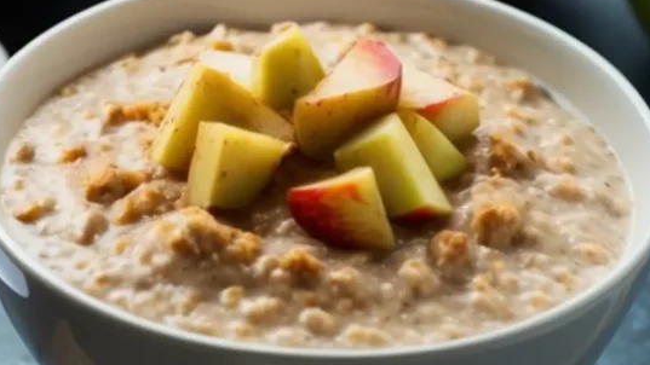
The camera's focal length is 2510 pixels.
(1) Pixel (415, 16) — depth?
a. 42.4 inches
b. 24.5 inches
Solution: b.
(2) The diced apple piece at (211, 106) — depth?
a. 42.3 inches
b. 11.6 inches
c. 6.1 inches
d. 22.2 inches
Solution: d.
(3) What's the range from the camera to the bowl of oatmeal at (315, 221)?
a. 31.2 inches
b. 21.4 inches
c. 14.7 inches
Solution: b.
